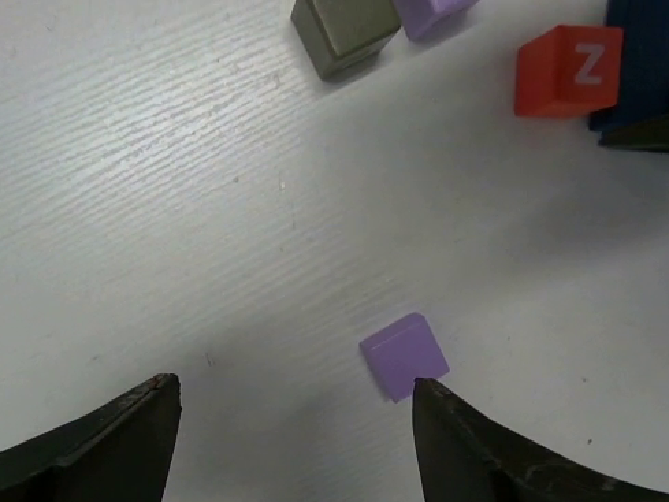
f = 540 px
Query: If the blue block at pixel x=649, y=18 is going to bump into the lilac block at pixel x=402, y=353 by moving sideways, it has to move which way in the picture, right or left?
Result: Left
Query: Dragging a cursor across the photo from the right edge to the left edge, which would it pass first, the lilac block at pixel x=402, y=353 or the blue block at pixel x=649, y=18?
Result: The blue block
